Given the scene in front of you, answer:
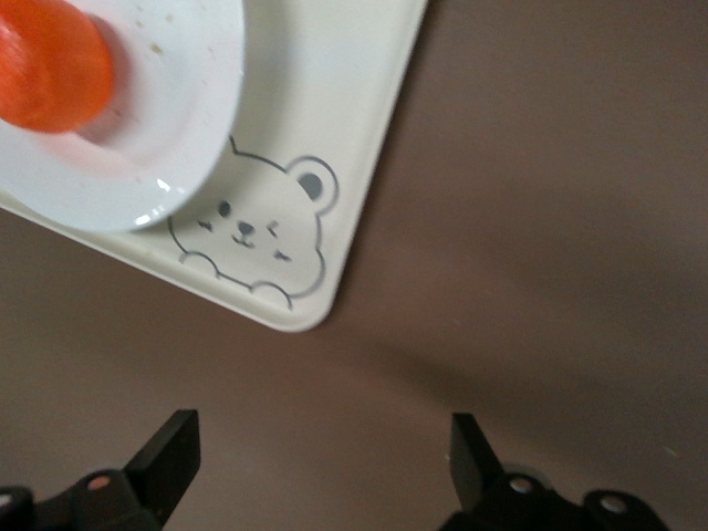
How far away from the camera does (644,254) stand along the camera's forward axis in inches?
8.65

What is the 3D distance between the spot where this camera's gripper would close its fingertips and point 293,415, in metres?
0.159

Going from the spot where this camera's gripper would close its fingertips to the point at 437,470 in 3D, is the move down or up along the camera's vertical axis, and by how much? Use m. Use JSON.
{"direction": "down", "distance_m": 0.079}

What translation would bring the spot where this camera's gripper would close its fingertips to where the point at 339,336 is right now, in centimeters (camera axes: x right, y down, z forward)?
(-0.1, -1.4, 11.9)

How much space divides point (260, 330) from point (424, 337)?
0.114 metres

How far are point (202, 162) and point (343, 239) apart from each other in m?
0.091

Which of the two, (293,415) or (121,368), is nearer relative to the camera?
(293,415)

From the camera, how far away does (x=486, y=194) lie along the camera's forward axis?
233 mm

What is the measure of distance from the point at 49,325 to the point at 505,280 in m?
0.363

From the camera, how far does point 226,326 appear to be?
1.004 feet

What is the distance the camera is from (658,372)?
0.234m

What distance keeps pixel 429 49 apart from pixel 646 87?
0.105 metres

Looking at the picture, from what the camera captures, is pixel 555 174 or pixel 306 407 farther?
pixel 306 407

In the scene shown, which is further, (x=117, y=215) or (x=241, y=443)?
(x=241, y=443)

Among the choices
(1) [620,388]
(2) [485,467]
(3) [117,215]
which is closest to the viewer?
(2) [485,467]

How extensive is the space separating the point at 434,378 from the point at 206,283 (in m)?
0.166

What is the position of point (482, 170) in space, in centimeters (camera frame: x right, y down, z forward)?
(6.8, -5.2, 23.0)

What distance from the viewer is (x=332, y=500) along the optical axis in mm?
324

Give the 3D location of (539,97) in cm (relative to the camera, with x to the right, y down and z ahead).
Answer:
(9.1, -8.5, 21.3)

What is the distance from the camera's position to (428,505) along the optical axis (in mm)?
301

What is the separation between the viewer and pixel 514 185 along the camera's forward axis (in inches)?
8.95

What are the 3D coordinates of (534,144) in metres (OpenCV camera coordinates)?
(0.092, -0.063, 0.219)

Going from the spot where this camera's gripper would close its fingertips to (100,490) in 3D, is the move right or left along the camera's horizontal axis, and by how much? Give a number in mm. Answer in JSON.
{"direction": "left", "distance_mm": 51}

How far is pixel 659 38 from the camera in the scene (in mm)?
193

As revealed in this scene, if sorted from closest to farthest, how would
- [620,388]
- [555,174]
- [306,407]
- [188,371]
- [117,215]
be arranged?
1. [555,174]
2. [620,388]
3. [117,215]
4. [306,407]
5. [188,371]

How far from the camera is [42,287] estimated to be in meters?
0.345

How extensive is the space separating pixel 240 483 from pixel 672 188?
0.357 metres
